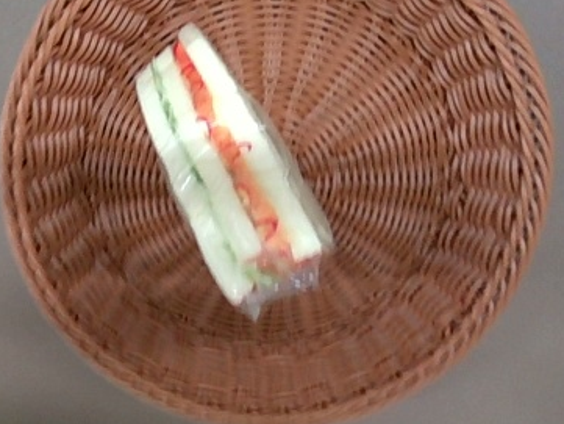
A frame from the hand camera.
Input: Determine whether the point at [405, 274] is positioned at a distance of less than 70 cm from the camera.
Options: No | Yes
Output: Yes
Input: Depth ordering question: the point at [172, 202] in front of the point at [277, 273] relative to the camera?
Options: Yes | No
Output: No
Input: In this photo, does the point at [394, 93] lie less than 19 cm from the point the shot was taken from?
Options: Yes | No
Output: No
